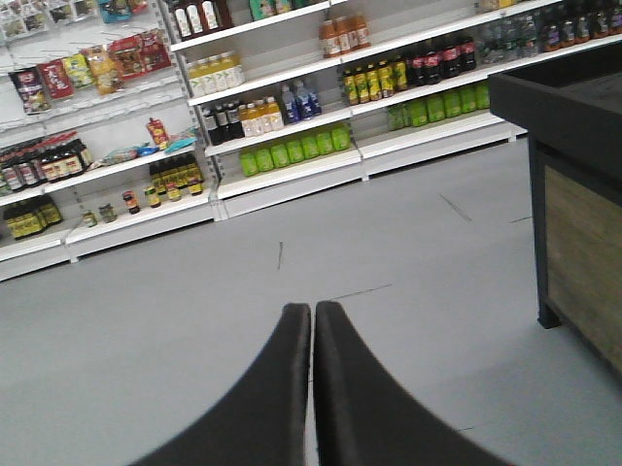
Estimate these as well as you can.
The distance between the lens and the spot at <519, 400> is 1.22 m.
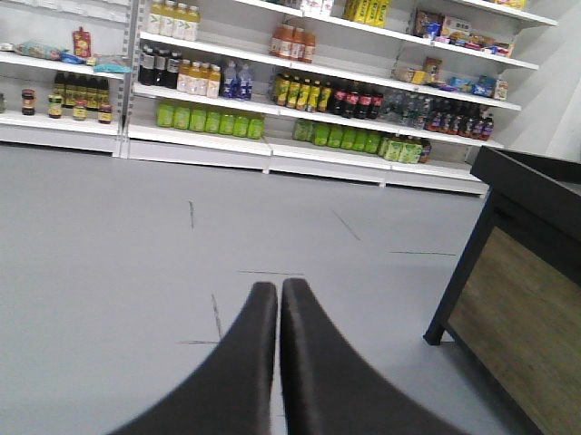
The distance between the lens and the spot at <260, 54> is 2.79 m.
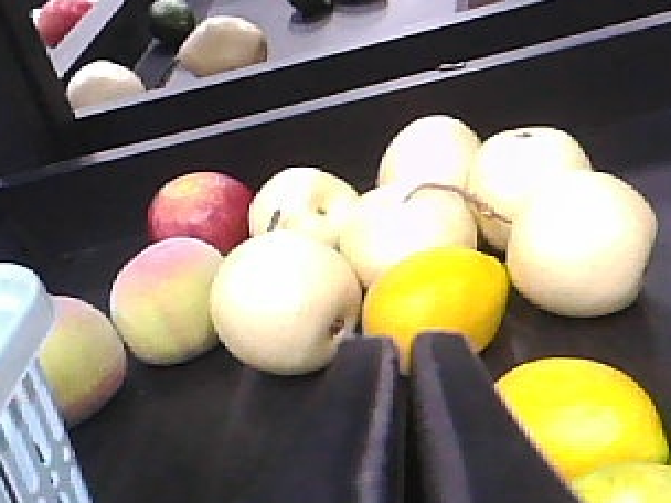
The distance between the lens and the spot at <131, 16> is 1.31 m.
